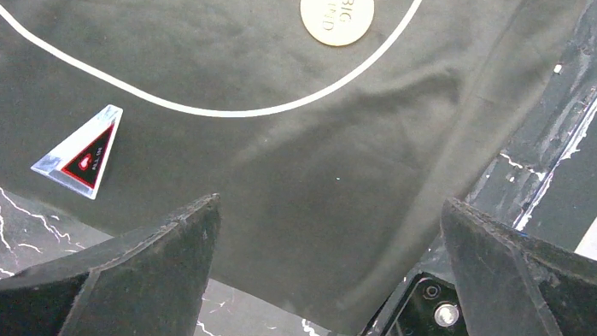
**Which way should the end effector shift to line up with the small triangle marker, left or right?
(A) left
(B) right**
A

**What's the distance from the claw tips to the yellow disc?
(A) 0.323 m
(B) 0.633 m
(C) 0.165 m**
C

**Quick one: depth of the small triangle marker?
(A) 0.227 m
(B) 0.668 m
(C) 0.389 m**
A

